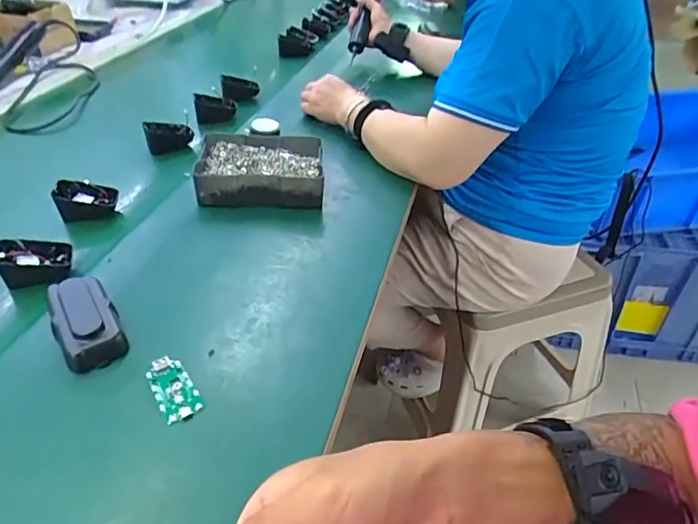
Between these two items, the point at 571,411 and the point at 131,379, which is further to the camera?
the point at 571,411

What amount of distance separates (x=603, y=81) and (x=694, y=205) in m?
0.776

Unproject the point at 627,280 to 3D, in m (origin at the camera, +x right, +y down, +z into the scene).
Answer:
(0.684, 0.047, 1.267)

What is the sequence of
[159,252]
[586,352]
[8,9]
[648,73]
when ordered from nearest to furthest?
[159,252] → [648,73] → [586,352] → [8,9]

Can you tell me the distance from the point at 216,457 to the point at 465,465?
0.712ft

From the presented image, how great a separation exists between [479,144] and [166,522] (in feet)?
1.840

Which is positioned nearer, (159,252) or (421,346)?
(159,252)

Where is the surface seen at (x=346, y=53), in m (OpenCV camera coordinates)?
(-0.006, -0.460, 1.139)

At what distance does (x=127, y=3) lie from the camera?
149.8cm

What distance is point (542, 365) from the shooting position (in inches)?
53.27

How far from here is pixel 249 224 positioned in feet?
2.076

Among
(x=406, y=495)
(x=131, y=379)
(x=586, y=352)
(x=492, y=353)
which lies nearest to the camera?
(x=406, y=495)

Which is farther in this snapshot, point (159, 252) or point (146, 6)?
point (146, 6)

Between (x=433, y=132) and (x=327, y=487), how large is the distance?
0.550m

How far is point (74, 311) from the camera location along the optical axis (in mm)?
462

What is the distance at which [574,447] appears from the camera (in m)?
0.309

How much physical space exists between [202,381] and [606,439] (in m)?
0.310

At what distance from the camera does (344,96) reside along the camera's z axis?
2.644 feet

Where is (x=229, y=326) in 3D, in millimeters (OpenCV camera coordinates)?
(-115, 61, 495)

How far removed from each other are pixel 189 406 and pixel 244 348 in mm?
76

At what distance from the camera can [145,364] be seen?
1.470ft

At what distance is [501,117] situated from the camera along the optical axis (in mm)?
671

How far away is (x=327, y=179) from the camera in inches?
27.58
